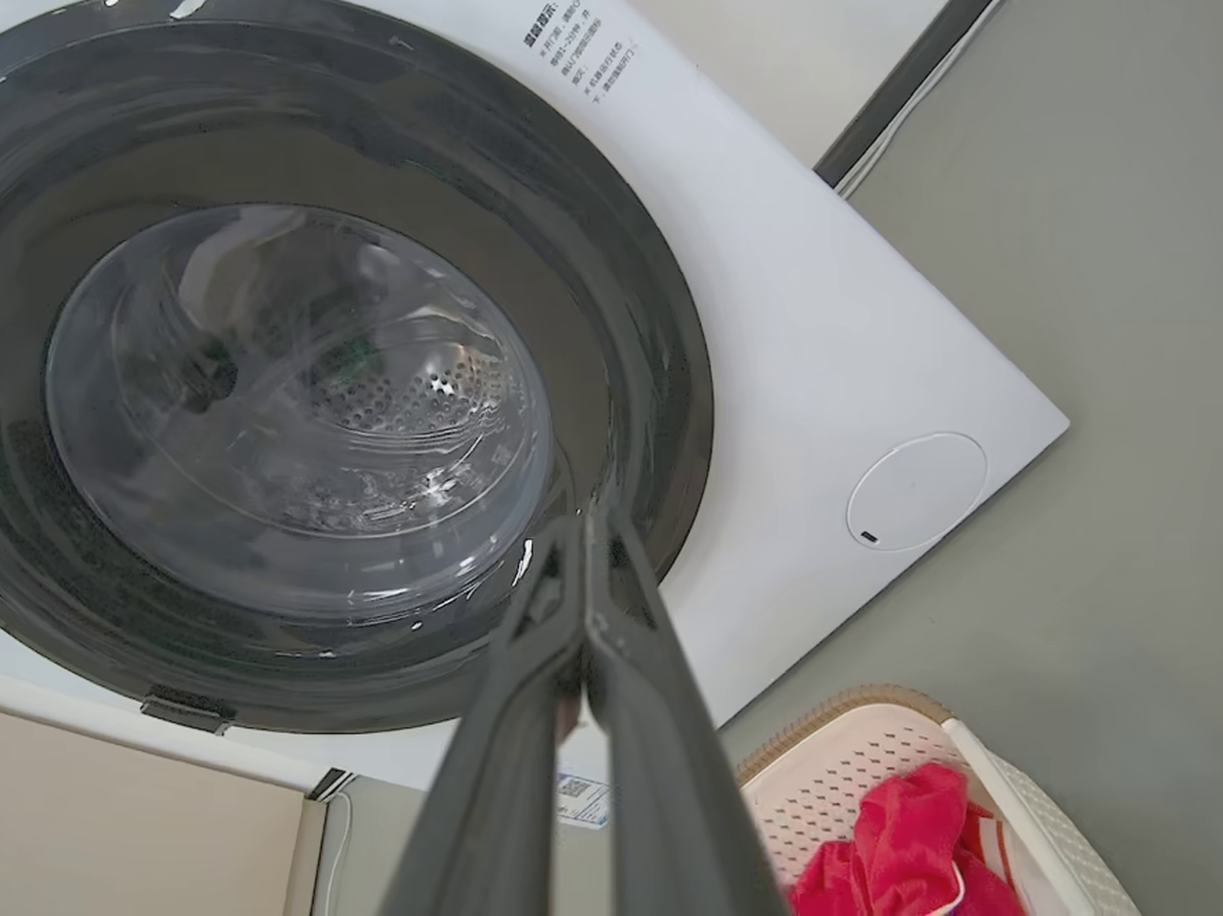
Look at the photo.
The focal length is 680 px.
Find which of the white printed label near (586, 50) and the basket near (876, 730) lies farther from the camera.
basket
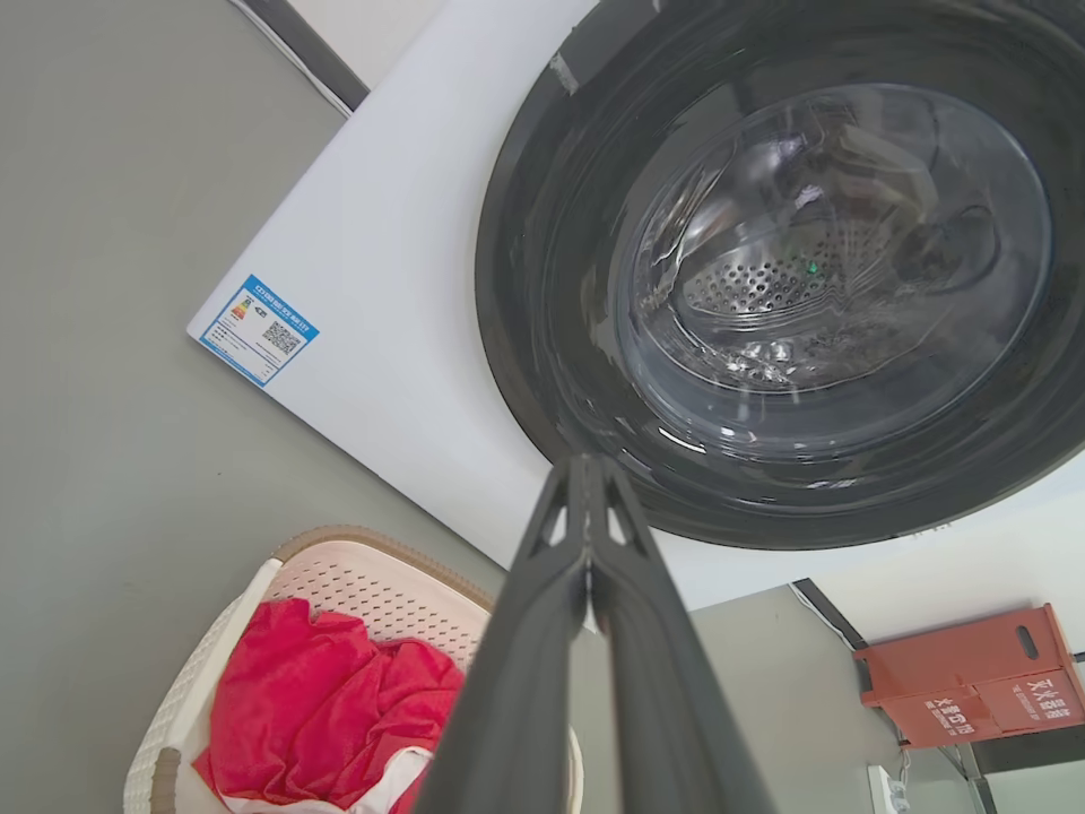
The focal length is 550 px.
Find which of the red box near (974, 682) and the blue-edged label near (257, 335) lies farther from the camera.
red box
